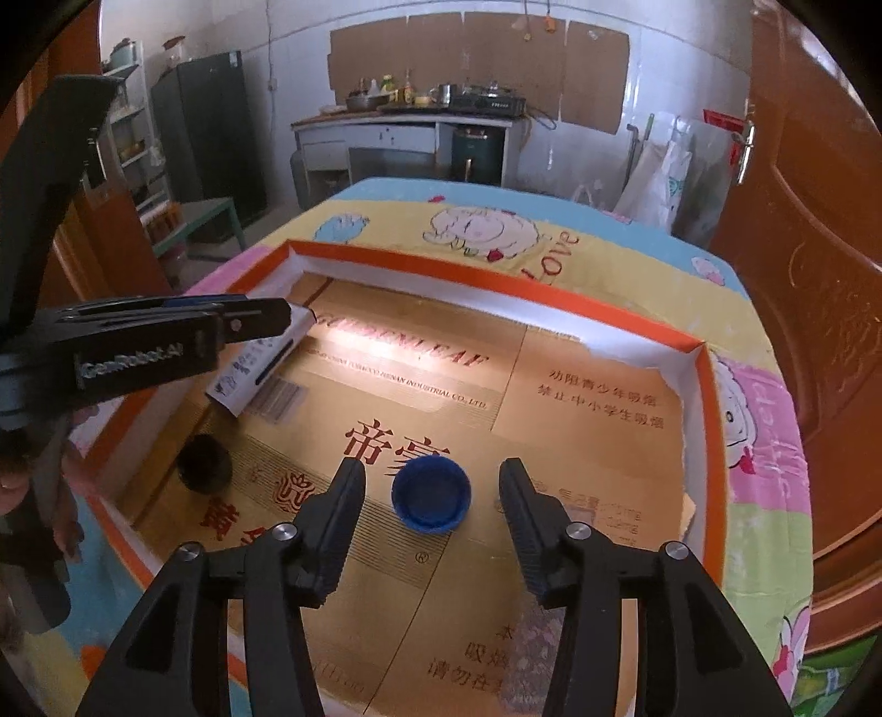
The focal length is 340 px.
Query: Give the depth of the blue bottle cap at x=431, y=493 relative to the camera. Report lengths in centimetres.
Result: 12.8
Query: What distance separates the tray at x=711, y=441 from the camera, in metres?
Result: 0.123
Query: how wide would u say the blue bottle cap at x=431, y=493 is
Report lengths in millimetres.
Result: 31
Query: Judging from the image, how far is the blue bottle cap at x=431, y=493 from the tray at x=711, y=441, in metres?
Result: 0.136
